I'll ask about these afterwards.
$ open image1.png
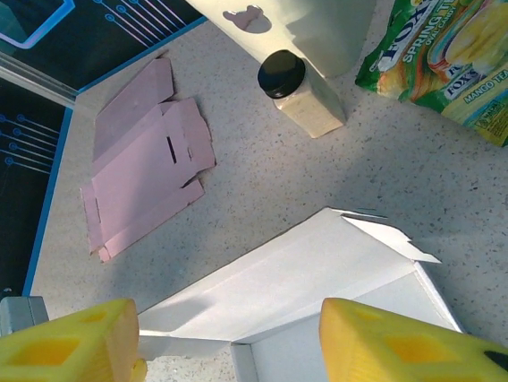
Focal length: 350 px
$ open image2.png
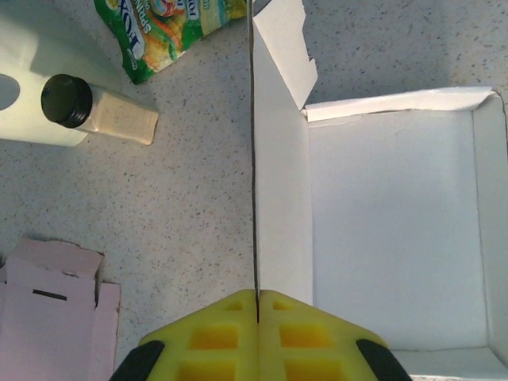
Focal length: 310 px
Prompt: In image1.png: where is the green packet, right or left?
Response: right

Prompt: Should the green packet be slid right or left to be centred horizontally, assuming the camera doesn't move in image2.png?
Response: right

